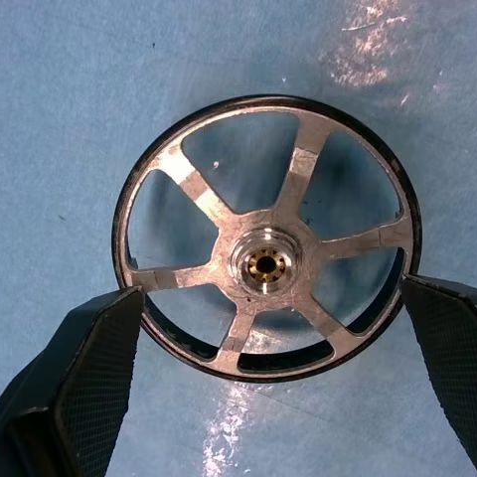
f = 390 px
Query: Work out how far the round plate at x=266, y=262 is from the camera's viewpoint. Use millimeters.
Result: 99
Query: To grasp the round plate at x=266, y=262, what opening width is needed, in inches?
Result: 3.2
